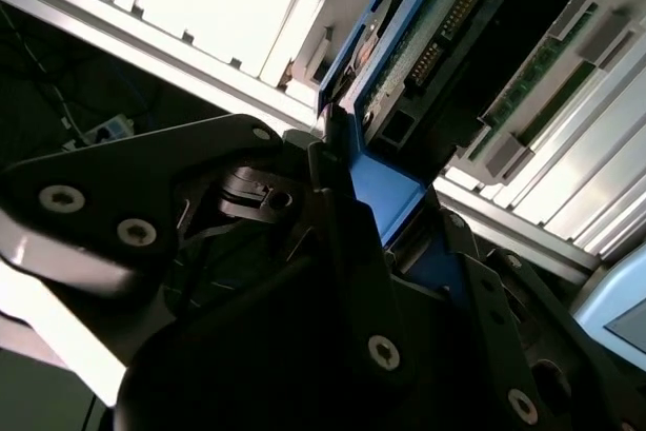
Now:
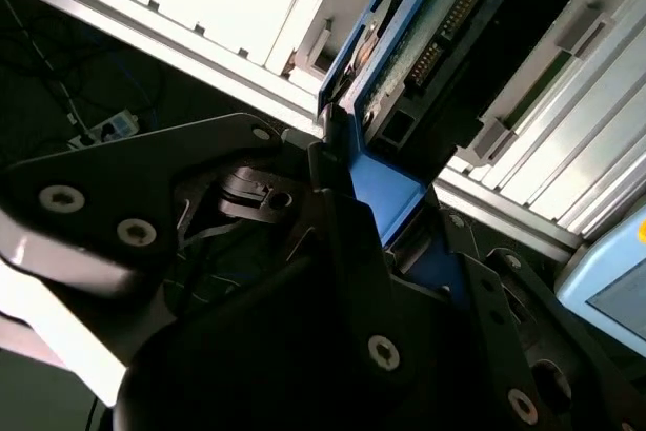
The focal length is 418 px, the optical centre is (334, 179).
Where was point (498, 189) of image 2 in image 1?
[510, 207]
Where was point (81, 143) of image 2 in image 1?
[75, 148]
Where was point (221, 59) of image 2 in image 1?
[212, 70]
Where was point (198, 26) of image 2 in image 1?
[186, 34]
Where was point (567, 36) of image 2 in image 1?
[590, 45]
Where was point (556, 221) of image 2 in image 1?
[572, 241]
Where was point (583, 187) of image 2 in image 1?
[601, 206]
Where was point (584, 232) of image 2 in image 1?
[602, 252]
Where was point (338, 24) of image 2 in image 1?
[338, 32]
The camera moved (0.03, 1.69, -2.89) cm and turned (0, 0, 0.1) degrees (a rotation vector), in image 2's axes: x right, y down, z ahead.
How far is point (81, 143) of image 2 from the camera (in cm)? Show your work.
Same point in image 1: (75, 148)
Lens distortion: small
Without the rotation = (75, 148) rotated by (0, 0, -0.1) degrees = (75, 148)
Parallax in x = 75 - 81 = -6 px, too small to triangulate
Depth by eye ≈ 129.5 cm
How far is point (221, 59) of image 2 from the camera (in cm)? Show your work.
Same point in image 1: (212, 70)
Lens distortion: small
Without the rotation = (212, 70) rotated by (0, 0, -0.1) degrees = (212, 70)
Parallax in y = 70 - 59 = 11 px
Pixels from centre = 70 - 179 = -109 px
Depth = (focal length · move down - pixels from centre · move ahead) / parallax = (418 · 1.69 - (-109) · (-2.89)) / 11 = (706.42 - 315.01) / 11 = 391.41 / 11 = 35.6 cm
